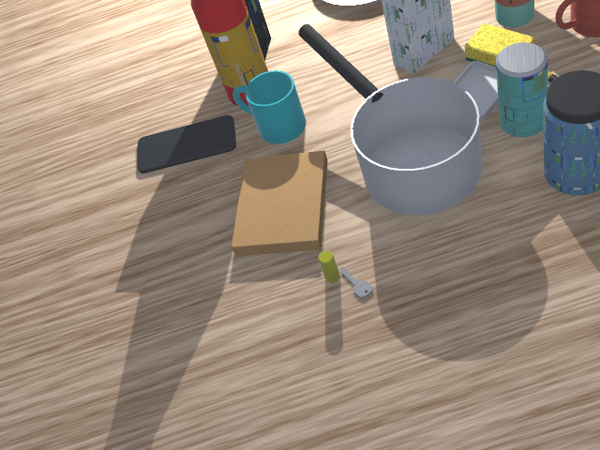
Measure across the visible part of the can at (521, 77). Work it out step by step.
Physical span ≈ 13.2 cm
Endpoints: (521, 42), (521, 137)
Apparent span = 137 - 42 = 95 px
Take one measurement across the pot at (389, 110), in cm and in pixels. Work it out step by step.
Physical span ≈ 15.1 cm
Endpoints: (351, 127), (453, 82)
Apparent span = √((453 - 351)² + (127 - 82)²) = 111 px
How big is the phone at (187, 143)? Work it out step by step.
Physical span ≈ 15.9 cm
Endpoints: (137, 156), (235, 131)
Apparent span = √((235 - 137)² + (156 - 131)²) = 101 px
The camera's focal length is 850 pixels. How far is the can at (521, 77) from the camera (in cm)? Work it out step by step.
Depth = focal length × physical span / apparent span = 850 × 13.2 / 95 = 118.1 cm
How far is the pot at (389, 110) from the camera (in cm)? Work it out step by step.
Depth = focal length × physical span / apparent span = 850 × 15.1 / 111 = 115.6 cm
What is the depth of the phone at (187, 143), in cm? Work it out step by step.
Depth = focal length × physical span / apparent span = 850 × 15.9 / 101 = 133.8 cm
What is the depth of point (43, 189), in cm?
135.1
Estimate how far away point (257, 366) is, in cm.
106.2
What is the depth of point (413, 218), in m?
1.147
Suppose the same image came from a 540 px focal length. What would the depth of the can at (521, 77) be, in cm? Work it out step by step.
Depth = focal length × physical span / apparent span = 540 × 13.2 / 95 = 75.0 cm
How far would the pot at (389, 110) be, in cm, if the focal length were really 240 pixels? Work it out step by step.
Depth = focal length × physical span / apparent span = 240 × 15.1 / 111 = 32.6 cm
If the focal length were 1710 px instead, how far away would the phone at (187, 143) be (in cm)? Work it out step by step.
Depth = focal length × physical span / apparent span = 1710 × 15.9 / 101 = 269.2 cm
